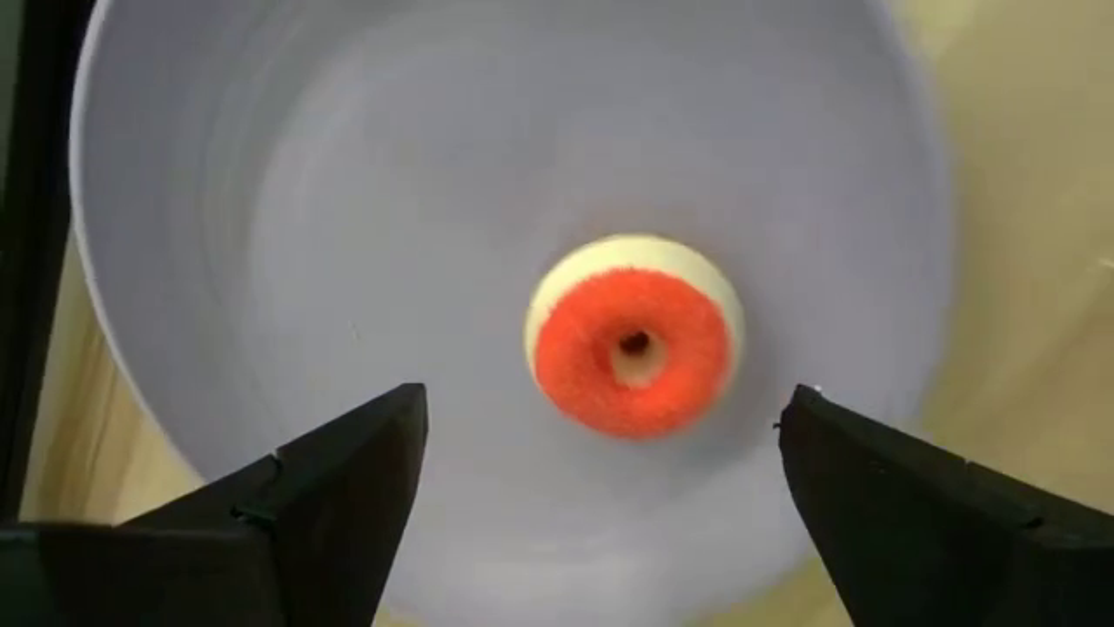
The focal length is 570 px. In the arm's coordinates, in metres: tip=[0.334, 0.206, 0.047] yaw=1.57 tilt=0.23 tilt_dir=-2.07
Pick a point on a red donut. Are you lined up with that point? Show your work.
Red donut: at (636, 340)
Spot straight below the gripper: (621, 388)
Gap right in the image: about 0.002 m
Gap up in the image: about 0.010 m
Image right, in the arm's axes = (cos(yaw), sin(yaw)) = (cos(1.57), sin(1.57)) = (0.001, 1.000)
Image up, in the arm's axes = (-sin(yaw), cos(yaw)) = (-1.000, 0.001)
Move = gap right * image right + gap up * image up = 0.002 * (0.001, 1.000) + 0.010 * (-1.000, 0.001) = (-0.010, 0.002) m
Target = tip + move = (0.334, 0.206) + (-0.010, 0.002) = (0.324, 0.208) m
Length of the move = sqrt((-0.010)^2 + 0.002^2) = 0.010 m
Lined up (within 0.02 m)? 0.010 < 0.02, so yes
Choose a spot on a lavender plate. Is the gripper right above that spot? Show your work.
Lavender plate: at (350, 209)
Spot straight below the gripper: (621, 388)
Gap right in the image: about -0.073 m
Gap up in the image: about 0.037 m
Image right, in the arm's axes = (cos(yaw), sin(yaw)) = (cos(1.57), sin(1.57)) = (0.001, 1.000)
Image up, in the arm's axes = (-sin(yaw), cos(yaw)) = (-1.000, 0.001)
Move = gap right * image right + gap up * image up = -0.073 * (0.001, 1.000) + 0.037 * (-1.000, 0.001) = (-0.037, -0.073) m
Target = tip + move = (0.334, 0.206) + (-0.037, -0.073) = (0.297, 0.133) m
Length of the move = sqrt((-0.037)^2 + (-0.073)^2) = 0.082 m
Lined up (within 0.02 m)? 0.082 >= 0.02, so no
